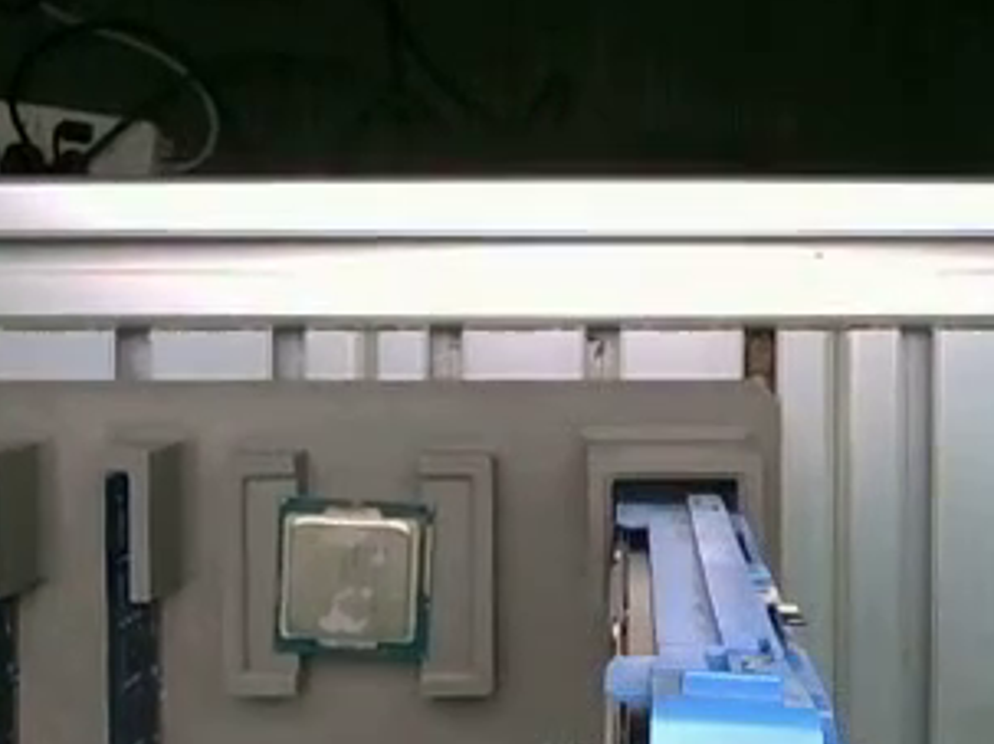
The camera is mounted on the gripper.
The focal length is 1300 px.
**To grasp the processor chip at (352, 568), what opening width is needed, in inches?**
My estimate is 1.4 inches.

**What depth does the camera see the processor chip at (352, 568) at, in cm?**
Looks like 31.1 centimeters.

